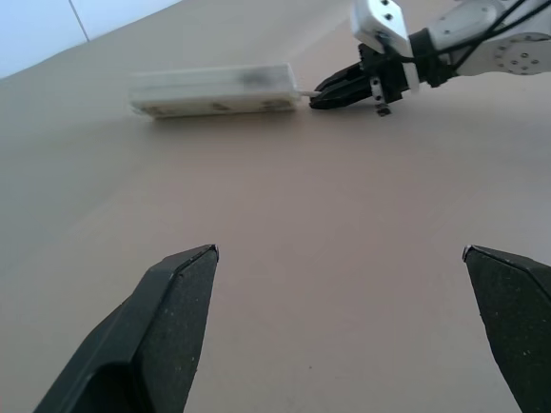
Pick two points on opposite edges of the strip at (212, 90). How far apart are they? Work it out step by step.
Actual size ≈ 19.2 cm
Edge pixels: (128, 96), (296, 86)
Size in pixels = sqrt((296 - 128)^2 + (96 - 86)^2) = 168 px
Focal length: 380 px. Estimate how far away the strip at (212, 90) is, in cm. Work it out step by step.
Distance = focal length * actual size / size in pixels = 380 * 19.2 / 168 = 43.4 cm
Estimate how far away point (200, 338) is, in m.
0.09
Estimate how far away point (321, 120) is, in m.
0.42
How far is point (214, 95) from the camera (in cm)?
41.2
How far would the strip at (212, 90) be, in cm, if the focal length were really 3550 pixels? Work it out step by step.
Distance = focal length * actual size / size in pixels = 3550 * 19.2 / 168 = 405.7 cm
